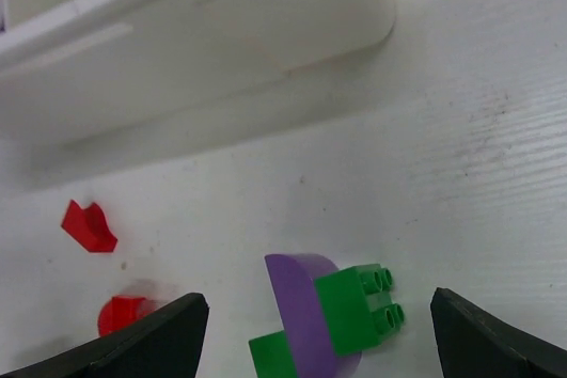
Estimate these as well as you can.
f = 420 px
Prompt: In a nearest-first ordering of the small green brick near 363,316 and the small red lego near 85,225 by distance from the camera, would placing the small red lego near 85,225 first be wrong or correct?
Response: Wrong.

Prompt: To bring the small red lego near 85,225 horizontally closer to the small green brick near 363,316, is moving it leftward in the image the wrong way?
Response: Yes.

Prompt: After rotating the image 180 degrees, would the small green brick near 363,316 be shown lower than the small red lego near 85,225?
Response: No.

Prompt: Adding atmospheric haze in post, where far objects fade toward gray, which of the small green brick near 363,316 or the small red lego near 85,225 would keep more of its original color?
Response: The small green brick.

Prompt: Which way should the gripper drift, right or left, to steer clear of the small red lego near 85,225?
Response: Right.

